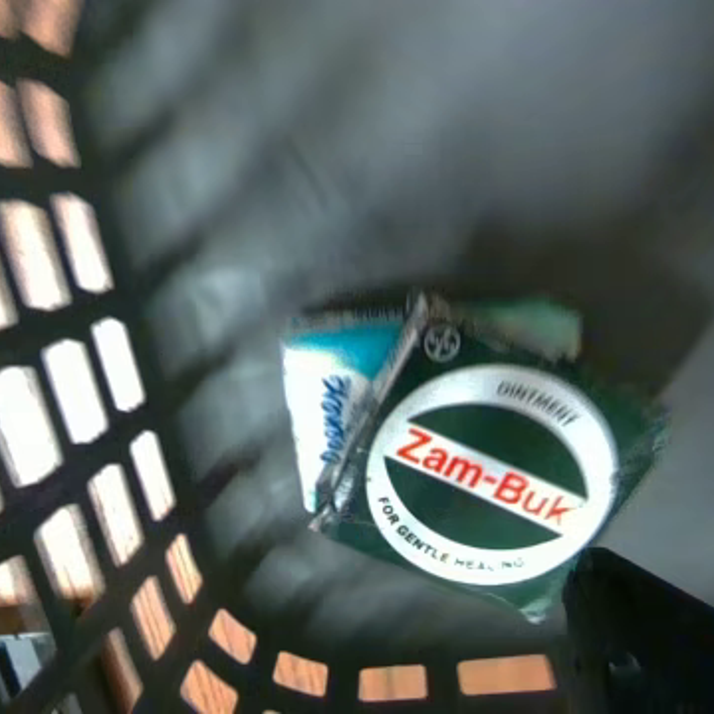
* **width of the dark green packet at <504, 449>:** 6.1 cm.
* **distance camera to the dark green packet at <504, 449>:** 14.6 cm.
